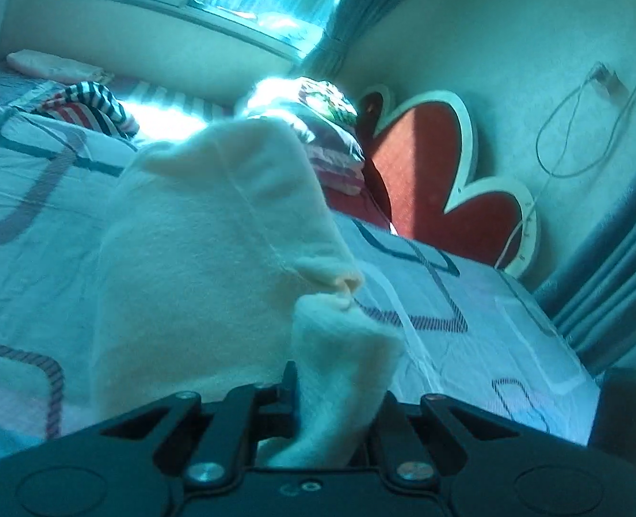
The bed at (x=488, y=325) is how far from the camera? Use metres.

0.542 m

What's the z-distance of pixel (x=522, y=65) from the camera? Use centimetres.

112.3 cm

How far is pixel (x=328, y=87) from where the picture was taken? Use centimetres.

158.5 cm

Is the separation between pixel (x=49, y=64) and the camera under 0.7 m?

no

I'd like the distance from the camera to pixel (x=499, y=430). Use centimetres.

7.2 cm

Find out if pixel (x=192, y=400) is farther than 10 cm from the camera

no

